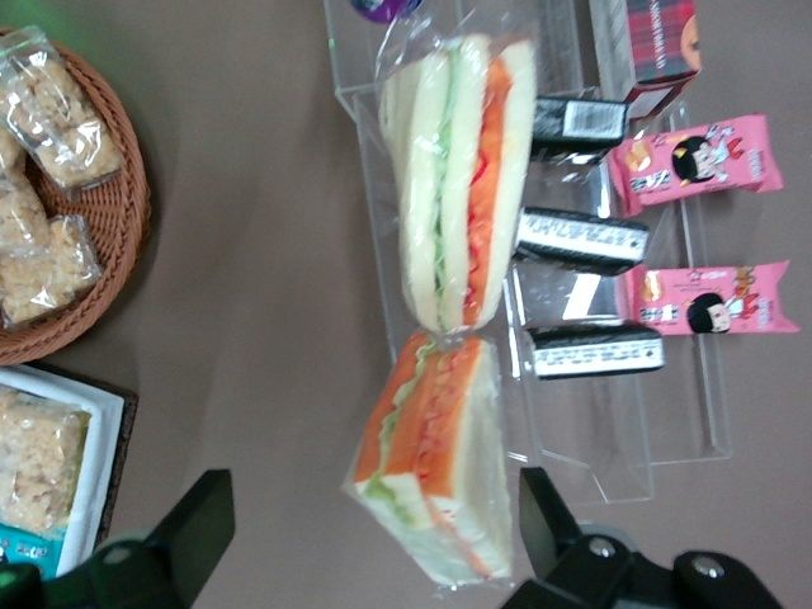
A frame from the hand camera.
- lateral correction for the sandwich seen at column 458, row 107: right
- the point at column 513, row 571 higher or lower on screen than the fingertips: lower
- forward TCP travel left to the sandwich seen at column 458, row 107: 51 millimeters
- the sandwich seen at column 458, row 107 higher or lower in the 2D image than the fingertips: higher
